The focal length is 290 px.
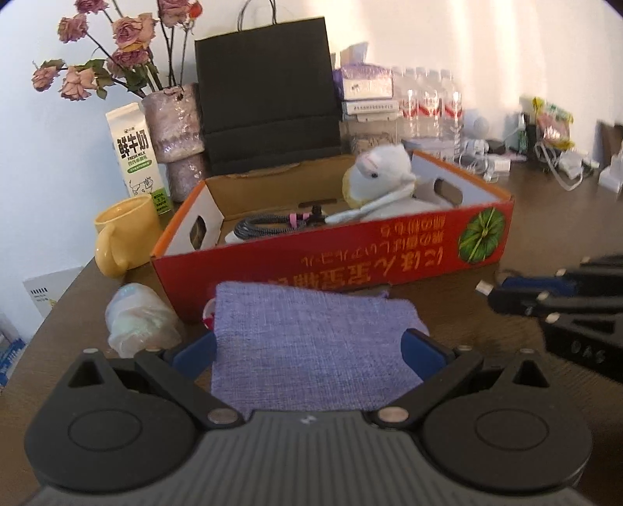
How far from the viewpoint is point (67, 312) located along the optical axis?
279mm

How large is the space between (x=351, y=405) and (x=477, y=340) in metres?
0.12

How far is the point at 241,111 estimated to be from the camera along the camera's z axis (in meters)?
0.49

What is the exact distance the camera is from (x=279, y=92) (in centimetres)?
47.2

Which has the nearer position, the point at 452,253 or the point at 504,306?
the point at 504,306

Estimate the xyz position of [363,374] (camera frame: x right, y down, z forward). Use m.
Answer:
(0.029, 0.062, 0.148)

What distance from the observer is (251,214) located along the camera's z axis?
43.4 centimetres

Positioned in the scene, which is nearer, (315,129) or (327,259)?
(327,259)

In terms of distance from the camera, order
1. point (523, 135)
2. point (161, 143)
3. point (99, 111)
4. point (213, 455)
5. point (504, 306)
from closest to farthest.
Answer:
point (213, 455), point (504, 306), point (161, 143), point (99, 111), point (523, 135)

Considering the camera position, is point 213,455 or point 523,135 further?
point 523,135

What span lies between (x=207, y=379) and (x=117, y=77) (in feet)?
2.05

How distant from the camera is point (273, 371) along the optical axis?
0.14 metres

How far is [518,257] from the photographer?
0.26 meters

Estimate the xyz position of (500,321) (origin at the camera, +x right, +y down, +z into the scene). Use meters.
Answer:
(0.157, 0.051, 0.198)

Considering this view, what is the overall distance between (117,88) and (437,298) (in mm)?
782

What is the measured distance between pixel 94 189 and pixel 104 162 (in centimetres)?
8.8

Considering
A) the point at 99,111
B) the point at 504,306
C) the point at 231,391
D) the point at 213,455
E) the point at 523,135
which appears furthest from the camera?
the point at 523,135

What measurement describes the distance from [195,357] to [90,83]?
543 mm

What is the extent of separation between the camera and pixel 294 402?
13.2 centimetres

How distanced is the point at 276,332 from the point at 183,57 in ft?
2.04

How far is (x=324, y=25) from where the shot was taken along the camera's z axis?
40.0 cm

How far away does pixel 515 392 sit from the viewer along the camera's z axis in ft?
0.19

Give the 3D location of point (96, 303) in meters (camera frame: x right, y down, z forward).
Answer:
(-0.268, 0.054, 0.292)
